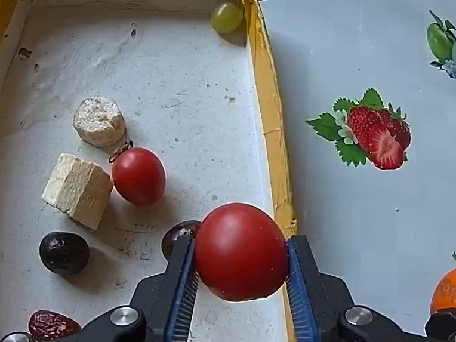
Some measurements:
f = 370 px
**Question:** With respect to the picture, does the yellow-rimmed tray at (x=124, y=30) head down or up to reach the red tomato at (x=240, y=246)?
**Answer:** Down

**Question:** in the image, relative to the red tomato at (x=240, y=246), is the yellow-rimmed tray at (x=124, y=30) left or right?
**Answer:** Left

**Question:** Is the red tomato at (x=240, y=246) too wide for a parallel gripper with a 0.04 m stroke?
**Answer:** No

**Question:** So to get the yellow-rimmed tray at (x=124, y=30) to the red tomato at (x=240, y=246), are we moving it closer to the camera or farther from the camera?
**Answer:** Closer

